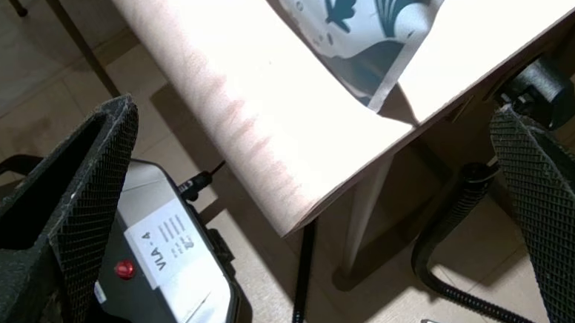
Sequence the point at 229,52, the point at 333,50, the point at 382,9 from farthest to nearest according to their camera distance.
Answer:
the point at 229,52 → the point at 333,50 → the point at 382,9

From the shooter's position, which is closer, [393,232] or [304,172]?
[304,172]

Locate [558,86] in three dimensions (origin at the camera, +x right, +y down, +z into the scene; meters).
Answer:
(0.142, -0.040, 0.249)

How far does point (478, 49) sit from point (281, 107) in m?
0.10

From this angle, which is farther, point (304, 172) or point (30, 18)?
point (30, 18)

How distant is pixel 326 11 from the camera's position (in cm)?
19.3

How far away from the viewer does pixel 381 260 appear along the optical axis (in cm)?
95.7

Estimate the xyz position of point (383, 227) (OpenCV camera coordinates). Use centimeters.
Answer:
(19.3, 13.0, 97.5)

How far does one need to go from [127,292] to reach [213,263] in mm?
142

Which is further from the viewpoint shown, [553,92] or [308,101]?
[553,92]

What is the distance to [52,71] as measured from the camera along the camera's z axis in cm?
116.7

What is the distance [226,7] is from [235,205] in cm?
79.3

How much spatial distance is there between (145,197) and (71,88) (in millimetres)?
527

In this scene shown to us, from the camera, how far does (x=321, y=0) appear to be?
0.19 metres

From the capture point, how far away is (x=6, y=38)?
1.21m

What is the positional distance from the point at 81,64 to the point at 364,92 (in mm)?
1124

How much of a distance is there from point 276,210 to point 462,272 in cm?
84.0

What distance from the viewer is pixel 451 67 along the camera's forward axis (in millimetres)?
225

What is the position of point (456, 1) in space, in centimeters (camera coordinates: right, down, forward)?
(8.6, -8.1, 23.7)

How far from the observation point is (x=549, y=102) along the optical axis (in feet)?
0.82

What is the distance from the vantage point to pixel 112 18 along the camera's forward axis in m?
1.20

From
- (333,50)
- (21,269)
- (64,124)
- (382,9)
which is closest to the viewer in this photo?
(21,269)

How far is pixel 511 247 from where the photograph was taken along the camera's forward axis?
3.172 ft
